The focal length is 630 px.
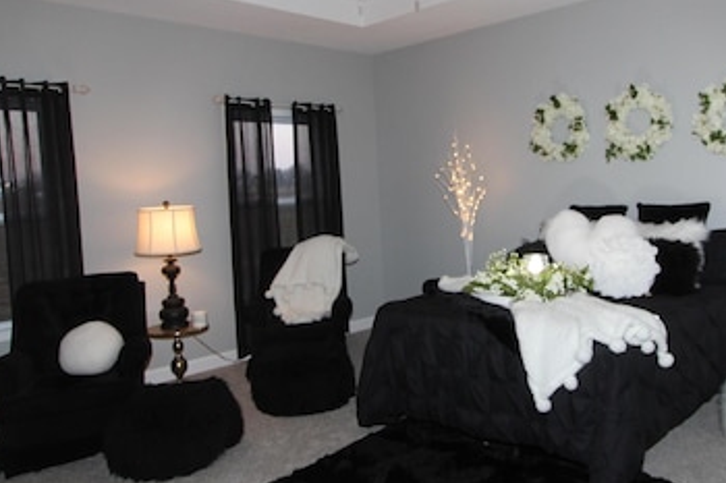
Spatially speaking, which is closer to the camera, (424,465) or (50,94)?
(424,465)

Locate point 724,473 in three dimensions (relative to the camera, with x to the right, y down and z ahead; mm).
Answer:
(1771, 1136, 2841)

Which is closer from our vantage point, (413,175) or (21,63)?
(21,63)

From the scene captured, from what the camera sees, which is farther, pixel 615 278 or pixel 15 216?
pixel 15 216

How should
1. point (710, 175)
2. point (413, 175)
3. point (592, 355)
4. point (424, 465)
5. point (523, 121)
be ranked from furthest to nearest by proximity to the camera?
point (413, 175), point (523, 121), point (710, 175), point (424, 465), point (592, 355)

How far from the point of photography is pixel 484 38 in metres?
5.48

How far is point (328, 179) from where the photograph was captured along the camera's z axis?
19.9ft

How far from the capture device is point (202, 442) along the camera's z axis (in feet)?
10.9

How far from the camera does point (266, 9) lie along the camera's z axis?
4.85 m

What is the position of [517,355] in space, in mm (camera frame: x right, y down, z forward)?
(737, 540, 2891)

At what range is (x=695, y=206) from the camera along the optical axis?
399cm

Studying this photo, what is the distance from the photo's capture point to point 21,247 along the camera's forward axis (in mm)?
4488

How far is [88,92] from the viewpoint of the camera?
478cm

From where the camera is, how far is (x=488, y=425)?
3.03 meters

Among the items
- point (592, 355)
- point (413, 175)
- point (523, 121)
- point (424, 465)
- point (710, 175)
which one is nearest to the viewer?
point (592, 355)

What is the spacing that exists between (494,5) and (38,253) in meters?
3.68

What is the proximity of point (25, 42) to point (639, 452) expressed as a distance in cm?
452

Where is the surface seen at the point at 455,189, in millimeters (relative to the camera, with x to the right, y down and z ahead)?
(872, -471, 5780)

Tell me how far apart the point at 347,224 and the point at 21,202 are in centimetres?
279

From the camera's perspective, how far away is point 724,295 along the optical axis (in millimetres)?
3499

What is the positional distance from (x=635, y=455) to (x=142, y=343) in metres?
2.84

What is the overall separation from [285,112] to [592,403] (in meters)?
4.10

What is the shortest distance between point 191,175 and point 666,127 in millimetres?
3660
